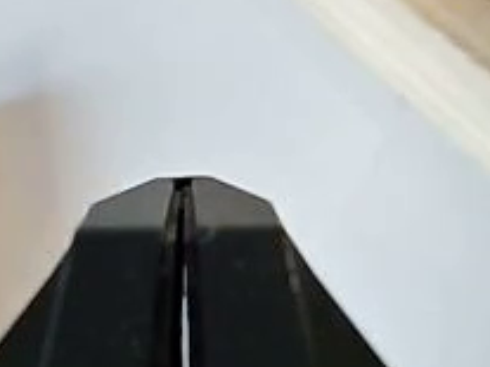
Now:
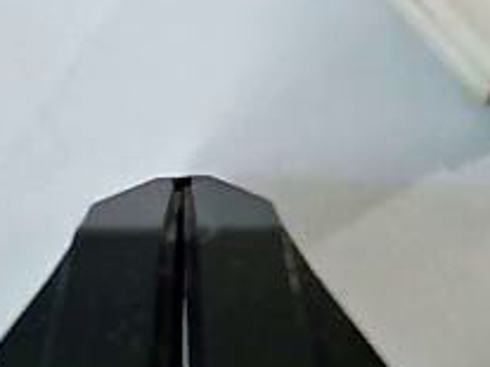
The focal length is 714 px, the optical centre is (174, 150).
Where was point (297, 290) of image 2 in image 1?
on the gripper
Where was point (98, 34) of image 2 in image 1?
hidden
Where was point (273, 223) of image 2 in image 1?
on the gripper
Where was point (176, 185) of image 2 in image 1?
on the gripper
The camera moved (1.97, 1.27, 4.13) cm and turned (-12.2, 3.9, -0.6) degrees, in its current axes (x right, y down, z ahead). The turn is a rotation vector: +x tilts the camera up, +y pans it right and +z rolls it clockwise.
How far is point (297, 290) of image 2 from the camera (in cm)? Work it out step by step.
Same point in image 1: it moves with the camera, so can't triangulate
Depth ≈ 7.1 cm
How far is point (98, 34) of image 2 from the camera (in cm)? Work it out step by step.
Same point in image 1: hidden, so can't triangulate
Depth ≈ 11.1 cm
